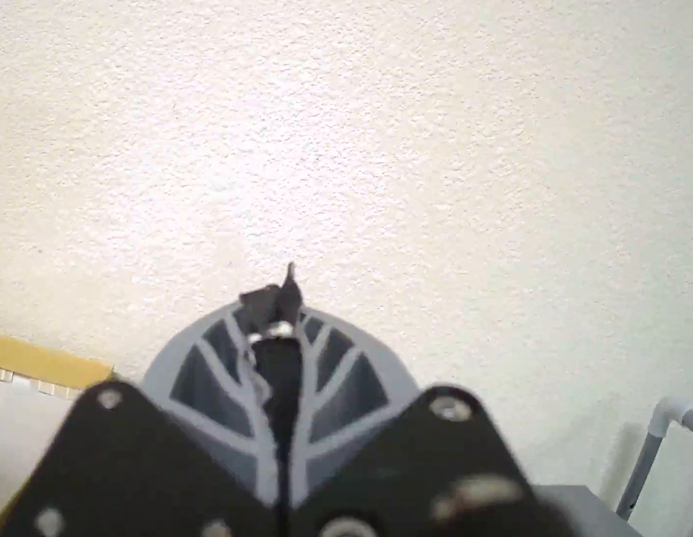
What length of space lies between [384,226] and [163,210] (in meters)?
0.17

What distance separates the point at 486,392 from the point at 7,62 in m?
0.47

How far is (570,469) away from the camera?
0.44 meters

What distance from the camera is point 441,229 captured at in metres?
0.38

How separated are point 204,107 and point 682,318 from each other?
0.44m

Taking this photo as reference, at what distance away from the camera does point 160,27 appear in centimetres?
32.2

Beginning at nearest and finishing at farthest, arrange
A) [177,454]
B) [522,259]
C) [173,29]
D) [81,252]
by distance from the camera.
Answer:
1. [177,454]
2. [173,29]
3. [81,252]
4. [522,259]

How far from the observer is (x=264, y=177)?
355 millimetres

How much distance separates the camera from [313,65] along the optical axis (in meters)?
0.34

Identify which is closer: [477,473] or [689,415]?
[477,473]

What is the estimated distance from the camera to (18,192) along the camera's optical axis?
1.106ft

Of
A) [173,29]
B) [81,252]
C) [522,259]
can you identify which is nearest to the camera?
[173,29]

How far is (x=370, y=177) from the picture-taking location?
364 millimetres

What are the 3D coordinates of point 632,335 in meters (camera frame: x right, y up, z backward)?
(0.242, -0.060, -0.418)

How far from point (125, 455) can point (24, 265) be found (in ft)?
1.19

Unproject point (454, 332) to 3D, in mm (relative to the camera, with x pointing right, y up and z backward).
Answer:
(86, -51, -398)

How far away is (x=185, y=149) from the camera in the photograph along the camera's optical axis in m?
0.34

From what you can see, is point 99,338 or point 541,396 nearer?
point 99,338

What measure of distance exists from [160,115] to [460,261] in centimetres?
25.9

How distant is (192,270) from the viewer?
0.36 meters

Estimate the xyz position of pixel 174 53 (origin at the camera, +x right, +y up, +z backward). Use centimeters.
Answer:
(-12.7, 16.0, -32.8)

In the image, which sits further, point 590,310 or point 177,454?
point 590,310

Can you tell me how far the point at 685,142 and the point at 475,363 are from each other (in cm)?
25.4
